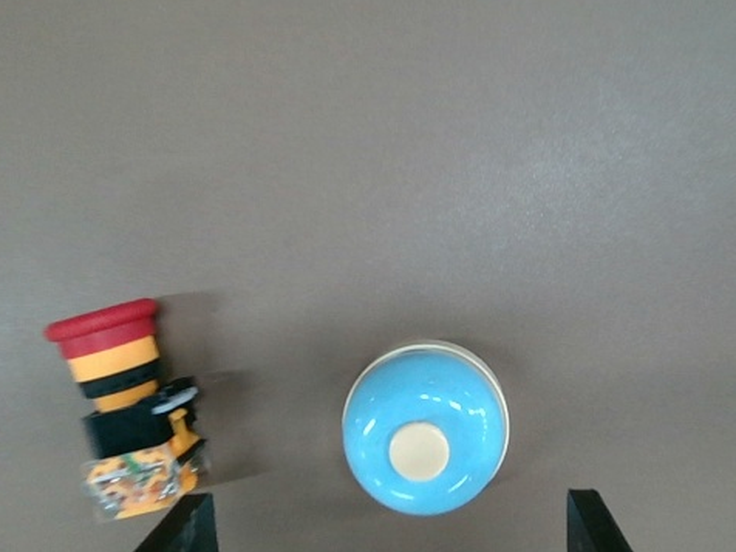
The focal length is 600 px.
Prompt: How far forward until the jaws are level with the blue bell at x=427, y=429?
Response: 0.036 m

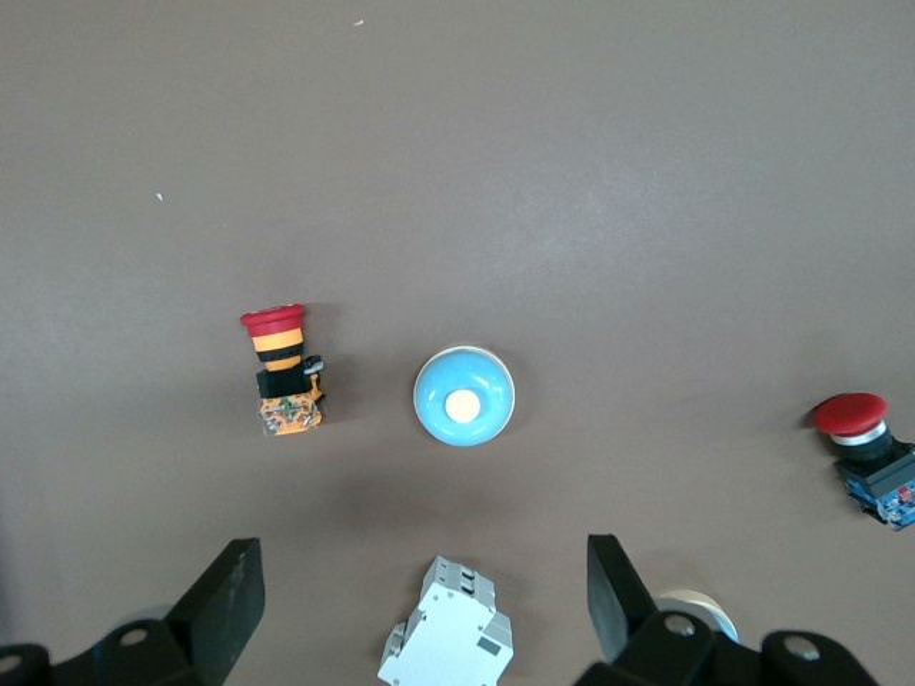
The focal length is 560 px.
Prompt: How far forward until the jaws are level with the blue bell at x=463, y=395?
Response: 0.157 m

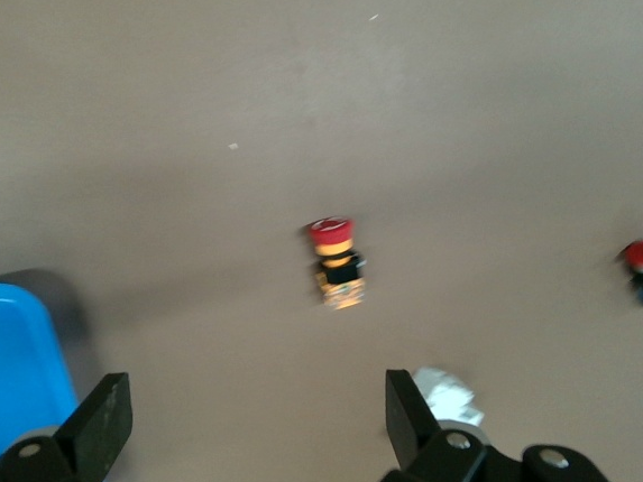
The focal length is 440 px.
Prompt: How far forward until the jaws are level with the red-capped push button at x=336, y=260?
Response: 0.221 m

